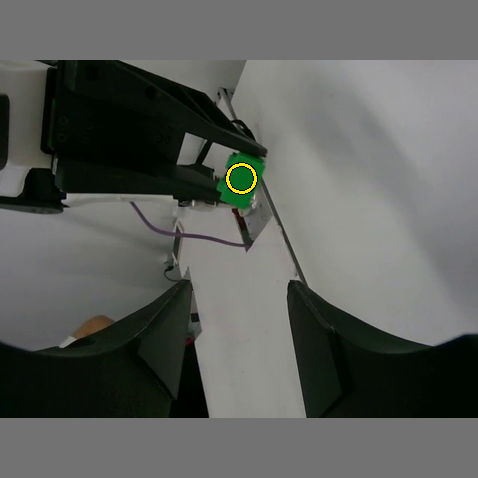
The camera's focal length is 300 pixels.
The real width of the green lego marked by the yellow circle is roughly 0.8 inches.
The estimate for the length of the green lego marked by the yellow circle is 1.3 inches.
